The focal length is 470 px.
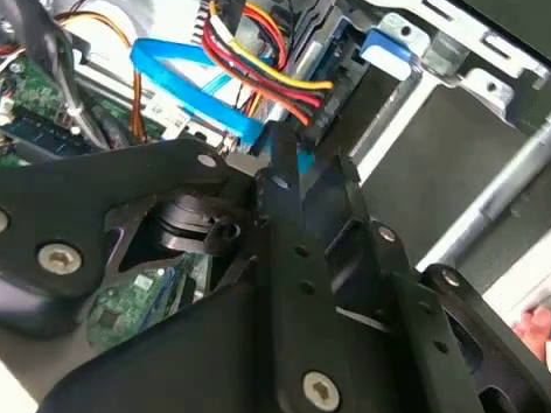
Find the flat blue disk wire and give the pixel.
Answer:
(190, 86)

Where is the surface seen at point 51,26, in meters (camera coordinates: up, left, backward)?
(0.083, 0.103, -0.210)

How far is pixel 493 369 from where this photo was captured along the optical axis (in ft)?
0.329

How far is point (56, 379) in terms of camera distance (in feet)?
0.204

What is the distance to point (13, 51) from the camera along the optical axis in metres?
0.267

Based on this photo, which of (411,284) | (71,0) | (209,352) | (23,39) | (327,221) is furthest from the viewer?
(71,0)

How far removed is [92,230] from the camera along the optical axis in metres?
0.075

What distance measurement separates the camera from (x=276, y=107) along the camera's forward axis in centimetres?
16.8

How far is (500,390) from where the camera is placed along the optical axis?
0.097 meters

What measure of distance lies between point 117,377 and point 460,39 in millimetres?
129

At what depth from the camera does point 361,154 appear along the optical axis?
0.564ft

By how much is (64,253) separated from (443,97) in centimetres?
25.4

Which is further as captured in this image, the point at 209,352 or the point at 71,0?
the point at 71,0

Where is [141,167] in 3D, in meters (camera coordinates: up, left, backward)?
(0.008, 0.028, -0.096)

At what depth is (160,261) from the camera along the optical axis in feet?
0.345

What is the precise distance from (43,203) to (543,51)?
138 millimetres

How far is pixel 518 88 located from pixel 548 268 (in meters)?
0.296

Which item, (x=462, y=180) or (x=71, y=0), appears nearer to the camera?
(x=462, y=180)
